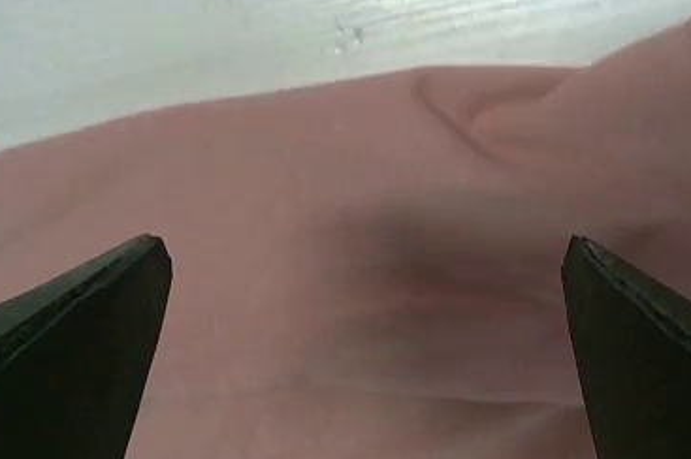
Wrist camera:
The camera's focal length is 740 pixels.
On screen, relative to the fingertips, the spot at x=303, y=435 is lower.
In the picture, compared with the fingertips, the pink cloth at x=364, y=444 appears lower.
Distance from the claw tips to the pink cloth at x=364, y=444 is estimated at 10.8 centimeters.
